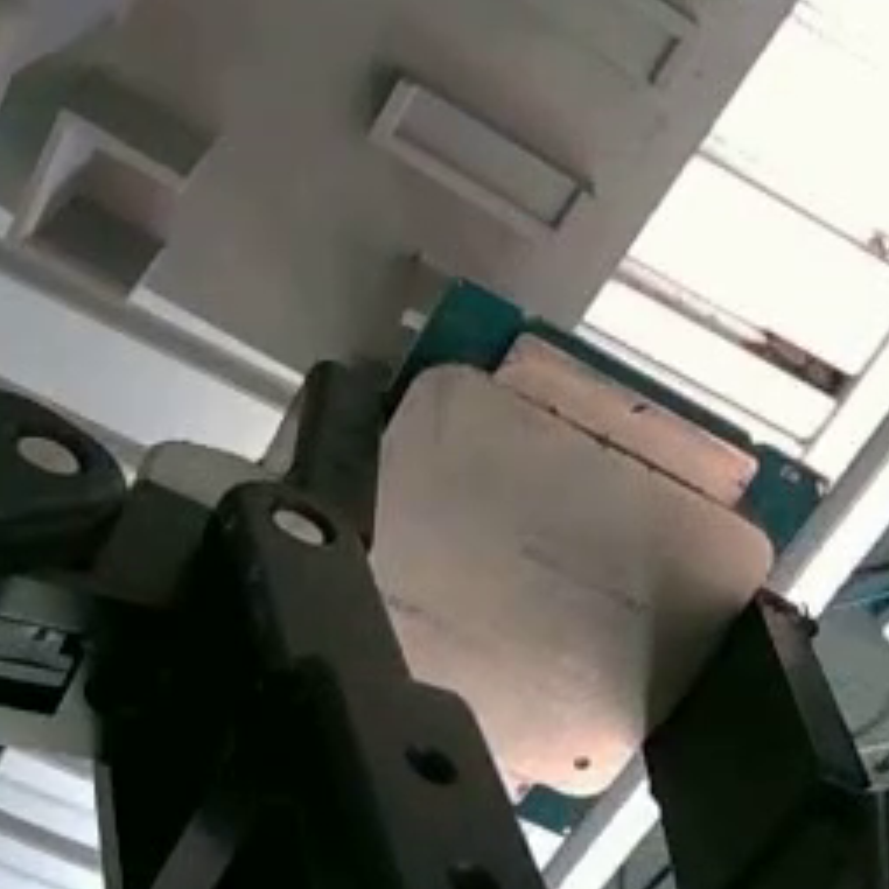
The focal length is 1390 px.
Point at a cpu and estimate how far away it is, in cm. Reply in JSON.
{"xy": [575, 551], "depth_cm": 14.6}
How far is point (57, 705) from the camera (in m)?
0.109
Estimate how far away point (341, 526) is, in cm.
11.6
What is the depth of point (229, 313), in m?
0.384
